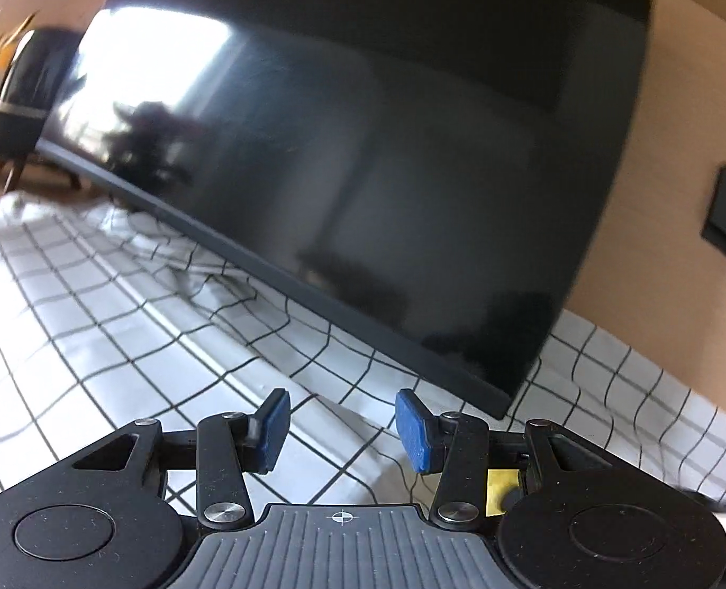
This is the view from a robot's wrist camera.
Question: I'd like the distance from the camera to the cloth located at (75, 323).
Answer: 21.0cm

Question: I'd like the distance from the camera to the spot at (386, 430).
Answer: 24.5cm

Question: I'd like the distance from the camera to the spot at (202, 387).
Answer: 21.2cm

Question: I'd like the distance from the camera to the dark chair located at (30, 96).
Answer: 43.4cm

